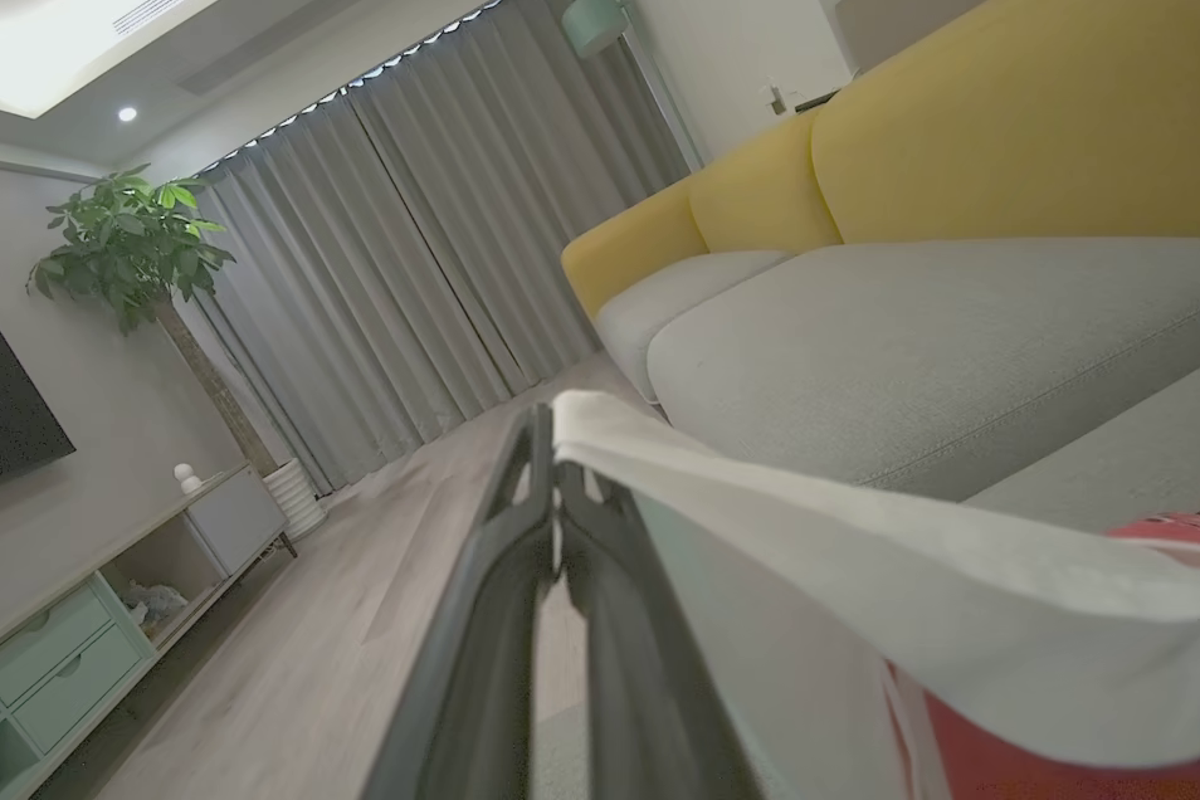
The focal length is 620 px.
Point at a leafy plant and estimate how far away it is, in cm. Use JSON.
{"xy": [136, 254], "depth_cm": 273.3}
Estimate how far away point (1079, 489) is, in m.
0.363
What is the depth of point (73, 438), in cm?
235.8
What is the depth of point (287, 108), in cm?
345.9
